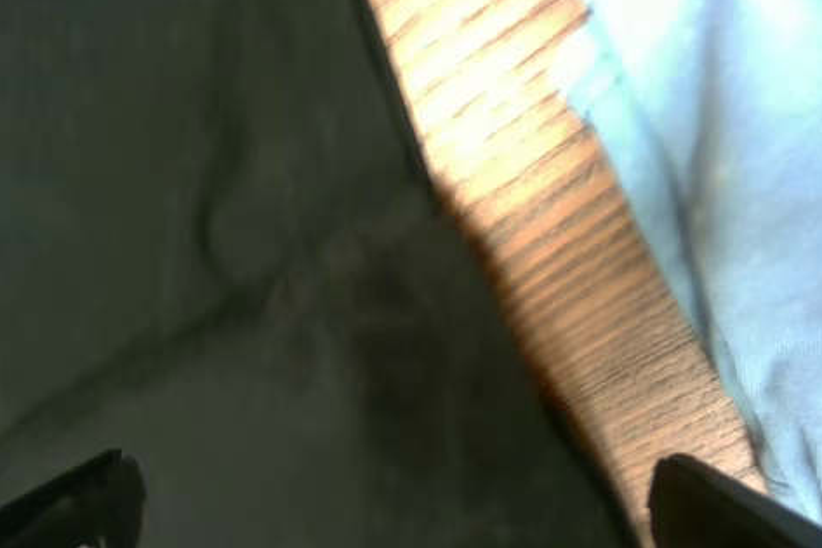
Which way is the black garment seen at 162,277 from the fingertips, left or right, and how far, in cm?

Left by 7.9 cm.

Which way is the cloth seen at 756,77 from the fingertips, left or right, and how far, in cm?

Right by 7.2 cm.

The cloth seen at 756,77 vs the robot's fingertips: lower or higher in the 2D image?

Higher.

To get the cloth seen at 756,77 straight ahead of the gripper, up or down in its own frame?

Up.

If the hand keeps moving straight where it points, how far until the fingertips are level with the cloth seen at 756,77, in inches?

About 1.8 in.

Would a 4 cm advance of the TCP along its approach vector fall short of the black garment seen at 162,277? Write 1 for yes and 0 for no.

1

